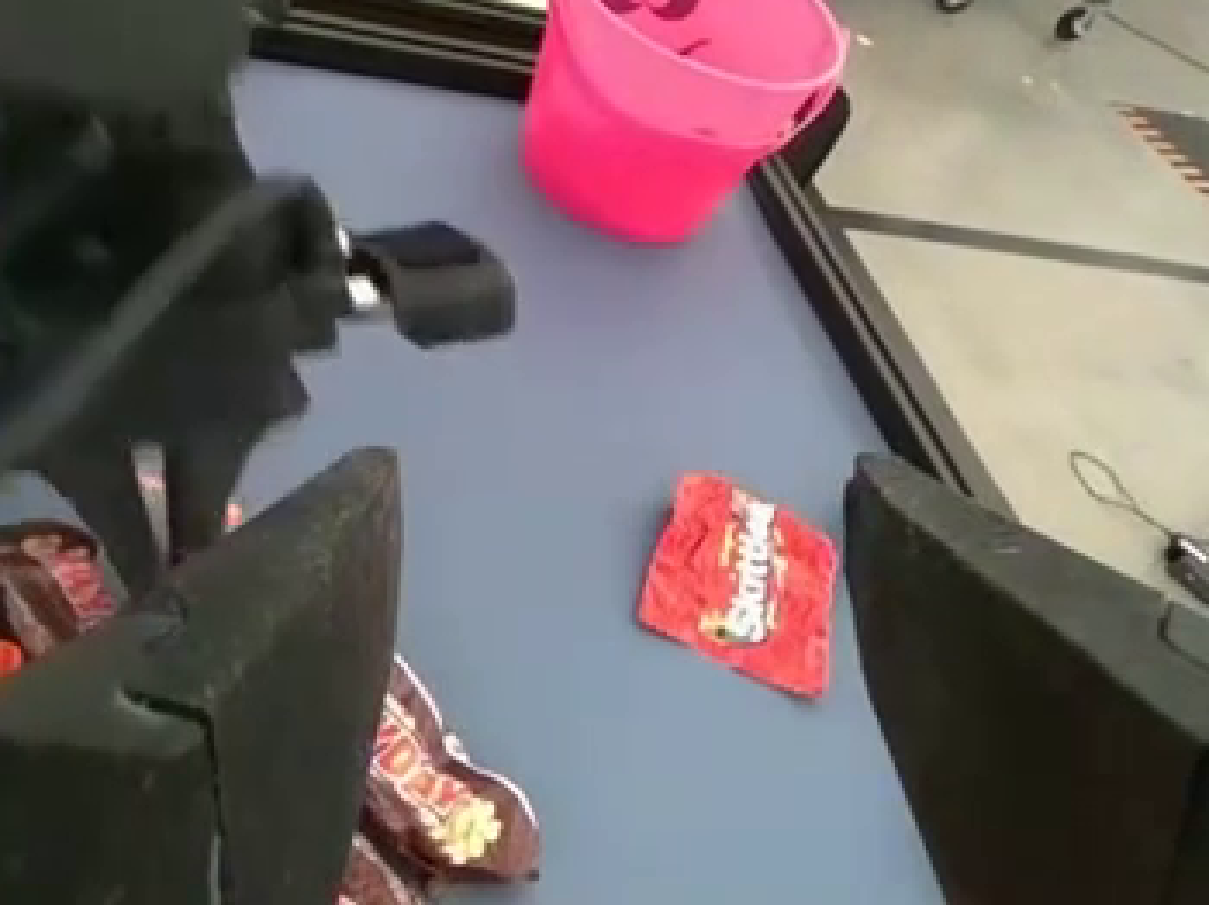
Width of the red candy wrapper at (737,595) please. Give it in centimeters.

Around 7.2 centimeters across.

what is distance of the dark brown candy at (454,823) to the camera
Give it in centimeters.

That's 30.7 centimeters.

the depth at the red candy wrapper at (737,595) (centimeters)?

Maybe 41.9 centimeters.

